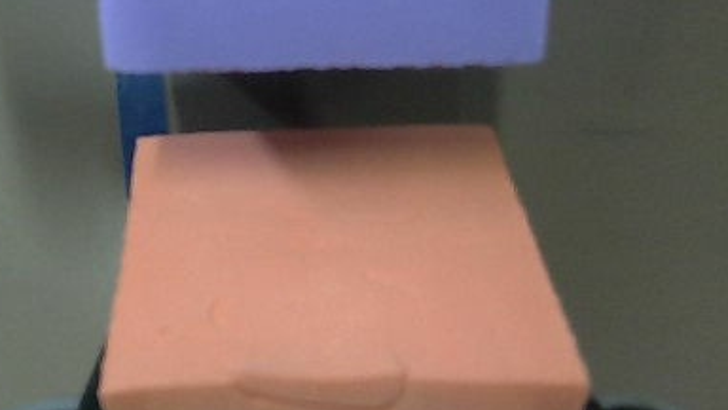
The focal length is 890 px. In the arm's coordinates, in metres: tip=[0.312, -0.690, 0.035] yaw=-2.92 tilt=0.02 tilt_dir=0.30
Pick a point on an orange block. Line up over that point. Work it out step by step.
Orange block: at (340, 321)
Where the gripper would land: (323, 343)
Offset right in the image: about 0.001 m
Offset up in the image: about 0.020 m
Image right, in the arm's axes = (cos(yaw), sin(yaw)) = (cos(-2.92), sin(-2.92)) = (-0.976, -0.220)
Image up, in the arm's axes = (-sin(yaw), cos(yaw)) = (0.220, -0.976)
Move = offset right * image right + offset up * image up = 0.001 * (-0.976, -0.220) + 0.020 * (0.220, -0.976) = (0.003, -0.020) m
Target = tip + move = (0.312, -0.690) + (0.003, -0.020) = (0.315, -0.710) m
Distance to move = sqrt(0.003^2 + (-0.020)^2) = 0.02022 m
Already lined up (within 0.02 m)? 0.02022 >= 0.02, so no
